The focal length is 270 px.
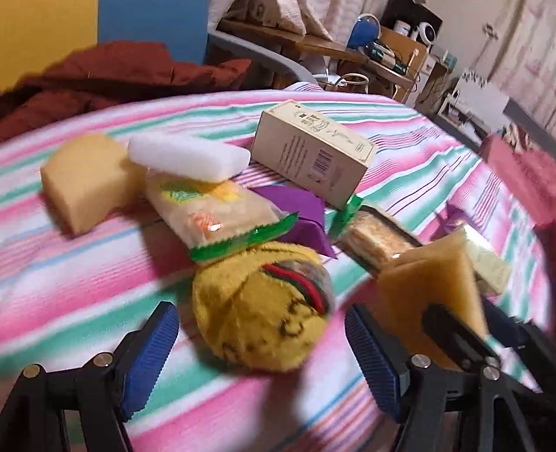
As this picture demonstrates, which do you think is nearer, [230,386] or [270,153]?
[230,386]

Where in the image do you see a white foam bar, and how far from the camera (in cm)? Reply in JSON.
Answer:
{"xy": [188, 155], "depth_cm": 13.3}

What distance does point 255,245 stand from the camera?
0.120 meters

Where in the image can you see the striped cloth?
[25, 276]

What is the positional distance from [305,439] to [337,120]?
37.3 centimetres

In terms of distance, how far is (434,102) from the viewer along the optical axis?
223.6 cm

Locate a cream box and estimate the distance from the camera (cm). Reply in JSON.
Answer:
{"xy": [311, 153], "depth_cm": 21.0}

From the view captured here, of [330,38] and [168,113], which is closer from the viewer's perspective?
[168,113]

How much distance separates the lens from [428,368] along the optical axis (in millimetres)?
68

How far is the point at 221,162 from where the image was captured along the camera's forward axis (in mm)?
140

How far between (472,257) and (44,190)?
33.7 centimetres

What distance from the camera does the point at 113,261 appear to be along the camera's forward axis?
13.4 cm

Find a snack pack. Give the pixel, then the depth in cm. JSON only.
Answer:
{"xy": [219, 214], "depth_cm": 12.4}

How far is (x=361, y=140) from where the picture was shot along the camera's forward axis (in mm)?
221

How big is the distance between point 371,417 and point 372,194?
20.0cm

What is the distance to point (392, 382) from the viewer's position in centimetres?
6.6

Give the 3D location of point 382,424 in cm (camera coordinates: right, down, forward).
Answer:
(5.8, 10.6, 10.9)

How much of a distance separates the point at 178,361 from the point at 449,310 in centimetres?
13.6

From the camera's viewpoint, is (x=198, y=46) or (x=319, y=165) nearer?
(x=319, y=165)

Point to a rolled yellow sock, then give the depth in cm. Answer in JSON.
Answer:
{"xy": [263, 311], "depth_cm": 9.5}

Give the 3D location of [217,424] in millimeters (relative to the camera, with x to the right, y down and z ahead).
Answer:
(-26, 89, 95)

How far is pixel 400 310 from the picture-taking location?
13.7 centimetres
